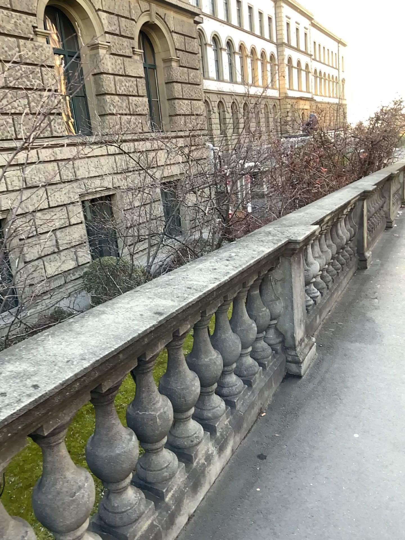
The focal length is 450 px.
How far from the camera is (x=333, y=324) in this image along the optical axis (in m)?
4.16

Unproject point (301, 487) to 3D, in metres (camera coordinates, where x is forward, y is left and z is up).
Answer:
(2.18, -0.49, -1.09)

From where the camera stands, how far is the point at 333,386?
10.1ft

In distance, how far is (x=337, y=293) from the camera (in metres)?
4.91

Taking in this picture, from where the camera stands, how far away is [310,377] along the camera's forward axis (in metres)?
3.22

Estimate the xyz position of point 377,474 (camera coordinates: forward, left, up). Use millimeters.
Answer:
(2236, -882, -1055)

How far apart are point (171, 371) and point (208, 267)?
21.5 inches

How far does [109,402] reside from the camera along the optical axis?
1632 millimetres

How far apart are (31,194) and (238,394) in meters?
1.57

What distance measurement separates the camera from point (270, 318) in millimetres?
3152

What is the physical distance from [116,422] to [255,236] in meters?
1.65

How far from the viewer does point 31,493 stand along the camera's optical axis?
1.45 m

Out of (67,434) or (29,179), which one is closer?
(29,179)

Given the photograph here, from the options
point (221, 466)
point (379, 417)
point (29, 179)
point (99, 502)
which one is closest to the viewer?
point (99, 502)

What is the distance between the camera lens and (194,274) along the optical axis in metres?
2.15

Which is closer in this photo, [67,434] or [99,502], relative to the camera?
[99,502]

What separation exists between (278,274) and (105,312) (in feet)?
5.93

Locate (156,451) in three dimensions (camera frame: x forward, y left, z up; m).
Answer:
(1.95, 0.20, -0.82)

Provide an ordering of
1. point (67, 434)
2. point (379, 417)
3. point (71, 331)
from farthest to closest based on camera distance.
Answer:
point (379, 417) → point (67, 434) → point (71, 331)

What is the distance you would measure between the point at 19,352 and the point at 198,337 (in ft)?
3.40

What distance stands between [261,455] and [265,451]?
0.13 ft

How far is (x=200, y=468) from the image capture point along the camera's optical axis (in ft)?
7.13
